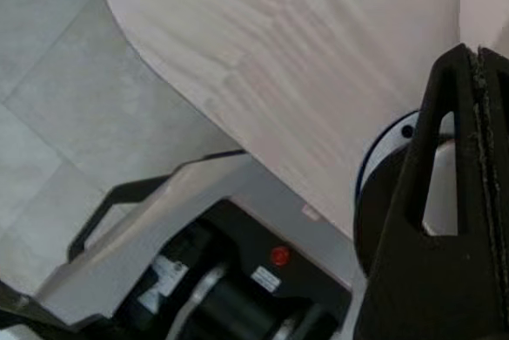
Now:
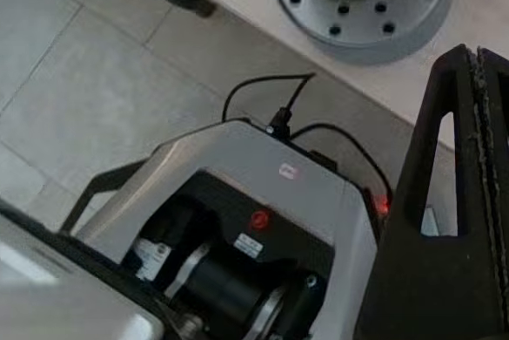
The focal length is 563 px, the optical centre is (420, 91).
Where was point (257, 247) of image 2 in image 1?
[274, 281]
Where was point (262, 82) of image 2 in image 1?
hidden
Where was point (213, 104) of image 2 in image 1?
hidden
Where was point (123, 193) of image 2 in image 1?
[144, 207]
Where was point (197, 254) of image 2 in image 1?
[214, 274]
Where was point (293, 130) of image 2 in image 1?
hidden
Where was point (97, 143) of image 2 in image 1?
[115, 130]
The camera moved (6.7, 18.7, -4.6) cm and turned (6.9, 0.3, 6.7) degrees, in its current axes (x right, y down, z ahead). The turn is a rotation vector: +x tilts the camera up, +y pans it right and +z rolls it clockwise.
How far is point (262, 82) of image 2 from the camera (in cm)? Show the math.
Same point in image 1: hidden, so can't triangulate
Estimated depth ≈ 119.1 cm
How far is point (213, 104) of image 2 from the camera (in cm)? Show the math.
Same point in image 1: hidden, so can't triangulate
Estimated depth ≈ 119.4 cm
